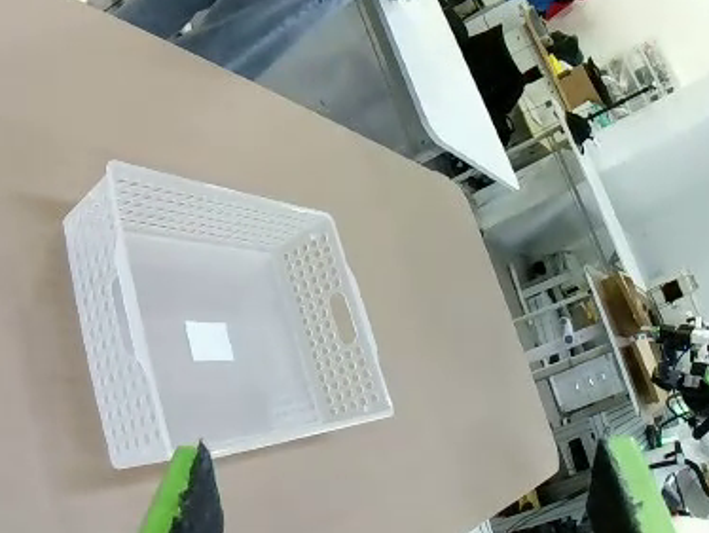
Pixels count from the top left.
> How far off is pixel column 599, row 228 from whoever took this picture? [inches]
about 155.6 in
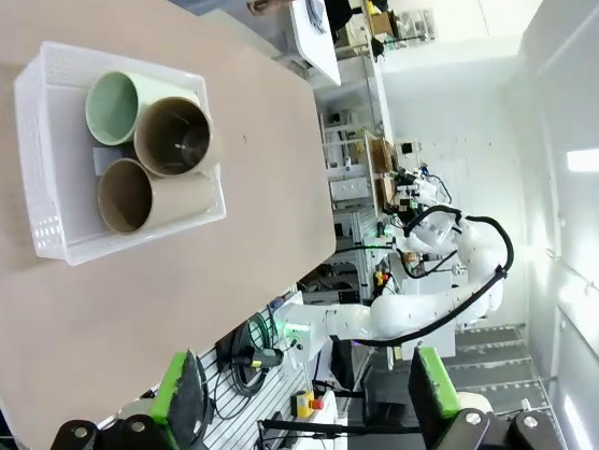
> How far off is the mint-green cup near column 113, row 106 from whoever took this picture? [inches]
about 16.9 in
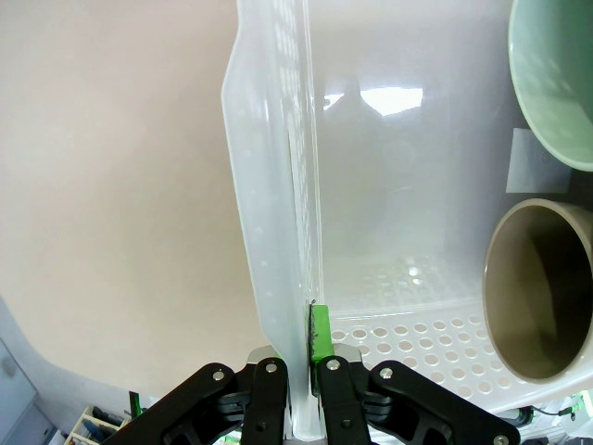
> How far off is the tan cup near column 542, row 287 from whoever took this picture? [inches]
about 7.0 in
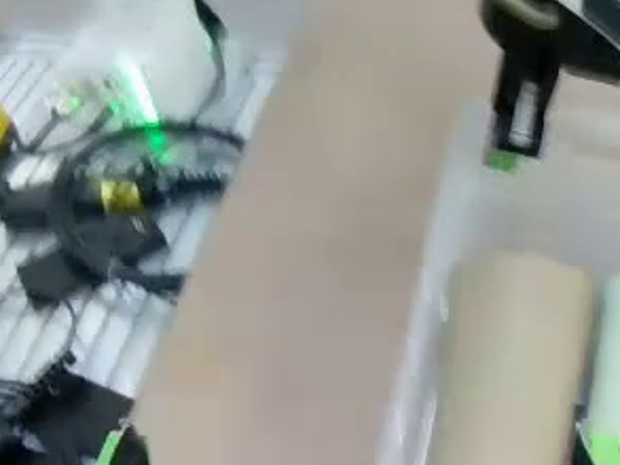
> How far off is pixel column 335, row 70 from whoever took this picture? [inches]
about 27.2 in
